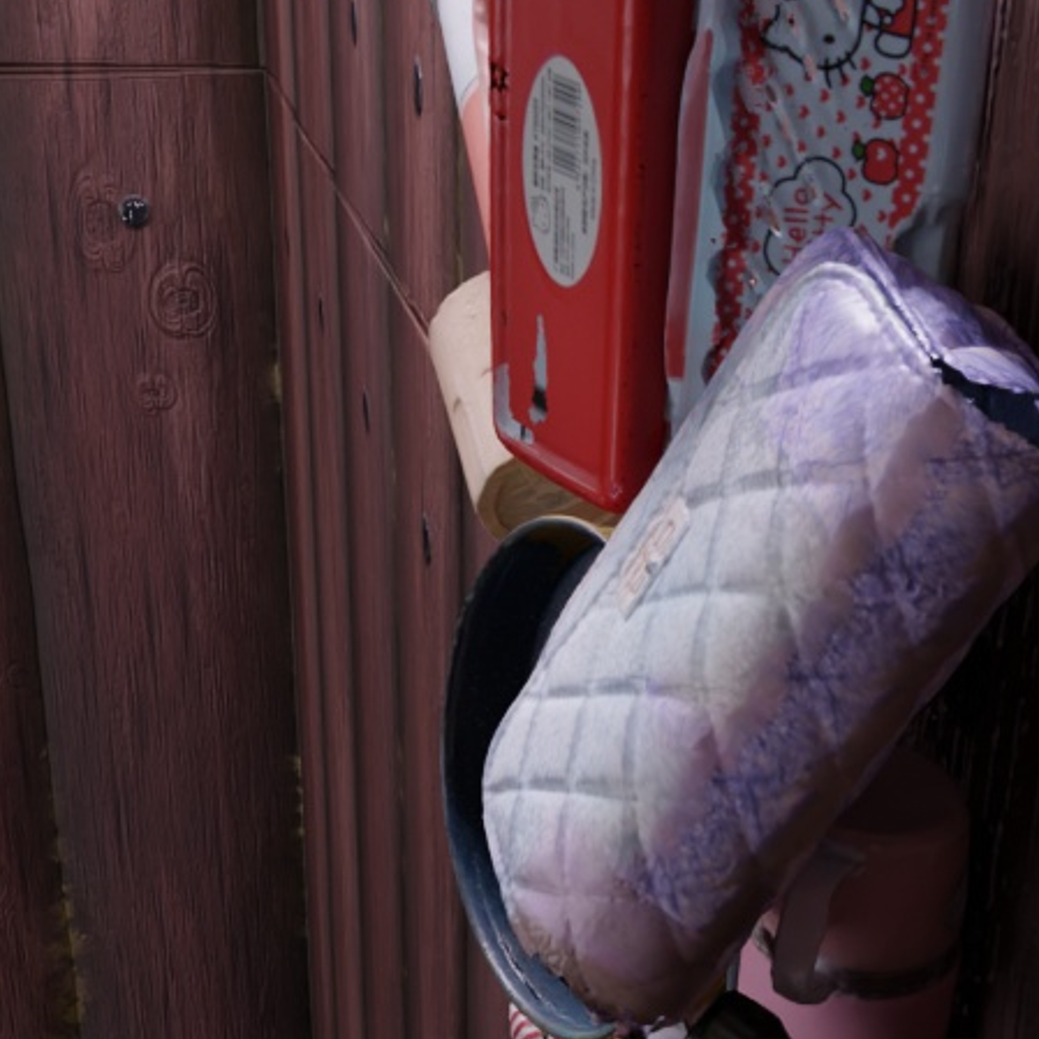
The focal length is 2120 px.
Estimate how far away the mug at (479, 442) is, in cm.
98.5
